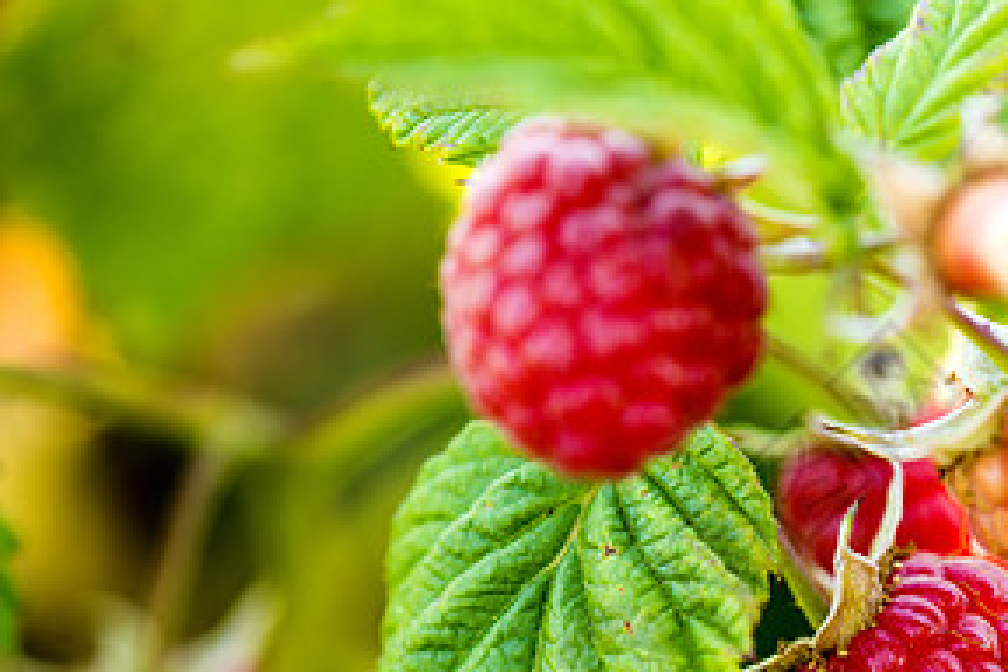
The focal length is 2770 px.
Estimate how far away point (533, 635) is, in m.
0.178
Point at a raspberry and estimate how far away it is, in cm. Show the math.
Position in the image: (600, 295)
Edge pixels: (547, 120), (645, 456)
Size in pixels = sqrt((645 - 547)^2 + (456 - 120)^2) = 350 px
Physical size: about 1.9 cm
Depth = focal length * physical size / size in pixels = 2770 * 1.9 / 350 = 15.0 cm
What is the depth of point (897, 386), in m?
0.173
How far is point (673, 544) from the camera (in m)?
0.174
